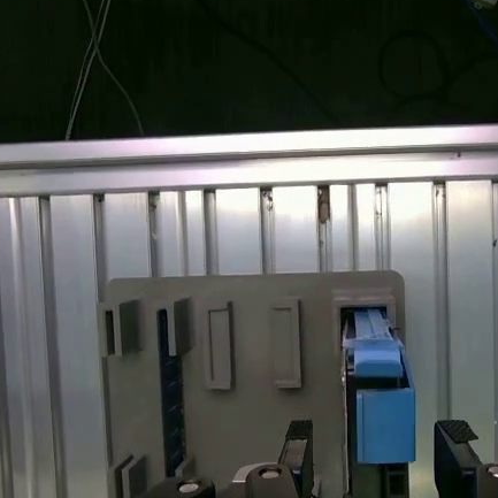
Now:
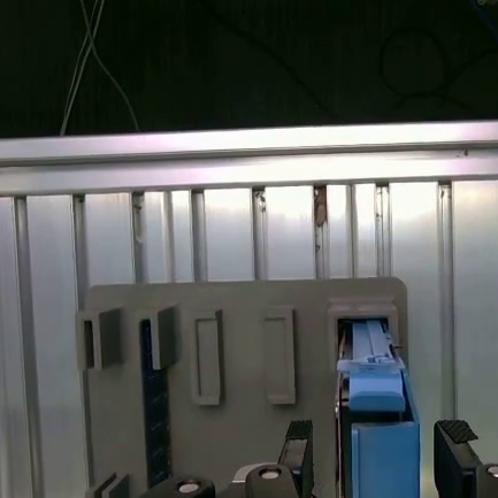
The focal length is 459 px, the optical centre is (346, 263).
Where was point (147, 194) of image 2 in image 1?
[163, 194]
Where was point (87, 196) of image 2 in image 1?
[107, 195]
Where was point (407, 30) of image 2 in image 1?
[406, 33]
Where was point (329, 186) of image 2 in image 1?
[332, 186]
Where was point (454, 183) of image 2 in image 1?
[448, 183]
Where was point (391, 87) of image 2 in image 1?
[391, 89]
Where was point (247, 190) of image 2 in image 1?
[256, 190]
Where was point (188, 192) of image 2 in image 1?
[200, 192]
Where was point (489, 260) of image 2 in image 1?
[481, 255]
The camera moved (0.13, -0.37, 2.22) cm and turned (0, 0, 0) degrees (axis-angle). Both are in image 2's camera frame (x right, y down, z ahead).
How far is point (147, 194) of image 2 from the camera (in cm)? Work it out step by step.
Same point in image 1: (163, 194)
Lens distortion: small
Without the rotation = (163, 194) rotated by (0, 0, 0) degrees = (163, 194)
Parallax in x = 163 - 147 = 16 px
Pixels from centre = 163 - 346 = -183 px
Depth = (focal length · move right - pixels from centre · move ahead) / parallax = (459 · 0.13 - (-183) · 2.22) / 16 = (59.67 - (-406.26)) / 16 = 465.93 / 16 = 29.1 cm
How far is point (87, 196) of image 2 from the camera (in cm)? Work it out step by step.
Same point in image 1: (107, 195)
Lens distortion: small
Without the rotation = (107, 195) rotated by (0, 0, 0) degrees = (107, 195)
Parallax in x = 107 - 87 = 20 px
Pixels from centre = 107 - 346 = -239 px
Depth = (focal length · move right - pixels from centre · move ahead) / parallax = (459 · 0.13 - (-239) · 2.22) / 20 = (59.67 - (-530.58)) / 20 = 590.25 / 20 = 29.5 cm
